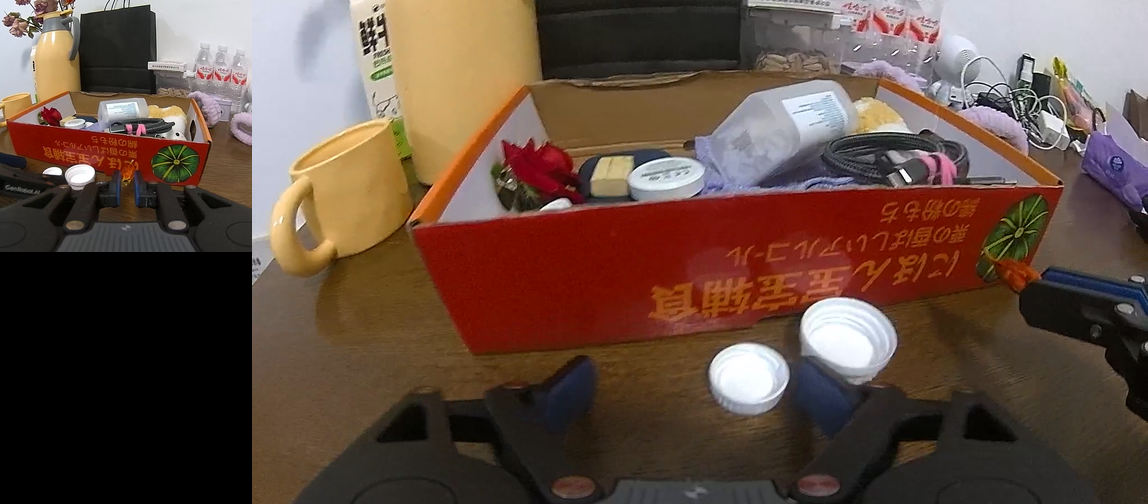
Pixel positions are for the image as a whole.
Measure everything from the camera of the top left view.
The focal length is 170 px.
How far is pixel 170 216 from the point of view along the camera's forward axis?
0.060 meters

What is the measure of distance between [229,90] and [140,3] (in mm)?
438

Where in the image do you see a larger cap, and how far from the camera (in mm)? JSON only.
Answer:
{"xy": [79, 173], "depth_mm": 221}

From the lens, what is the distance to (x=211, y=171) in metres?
0.243

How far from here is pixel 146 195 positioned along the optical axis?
0.298 ft

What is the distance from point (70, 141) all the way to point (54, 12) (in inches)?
15.59

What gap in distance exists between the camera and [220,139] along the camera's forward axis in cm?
34.3

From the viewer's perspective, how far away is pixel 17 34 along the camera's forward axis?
458 mm

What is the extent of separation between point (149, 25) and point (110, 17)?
136 mm

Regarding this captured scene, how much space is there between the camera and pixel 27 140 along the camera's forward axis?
257 millimetres

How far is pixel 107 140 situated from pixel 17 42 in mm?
912

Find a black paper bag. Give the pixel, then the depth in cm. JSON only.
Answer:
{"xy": [117, 46], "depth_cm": 50.1}

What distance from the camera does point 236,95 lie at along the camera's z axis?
48.6 cm

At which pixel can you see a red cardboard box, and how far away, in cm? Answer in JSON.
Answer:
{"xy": [108, 151], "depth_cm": 22.0}

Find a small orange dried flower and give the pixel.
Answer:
(127, 172)

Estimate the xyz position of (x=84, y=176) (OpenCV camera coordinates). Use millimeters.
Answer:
(-54, 65, 217)

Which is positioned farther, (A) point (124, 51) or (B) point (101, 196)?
(A) point (124, 51)

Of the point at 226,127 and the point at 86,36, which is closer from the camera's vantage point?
the point at 226,127

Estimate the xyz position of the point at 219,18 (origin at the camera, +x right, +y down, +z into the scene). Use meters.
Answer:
(0.317, -0.372, 0.448)

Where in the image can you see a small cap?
[53, 171]

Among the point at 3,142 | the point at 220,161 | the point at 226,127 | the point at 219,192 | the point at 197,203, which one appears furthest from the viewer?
the point at 226,127

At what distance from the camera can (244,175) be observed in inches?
8.88
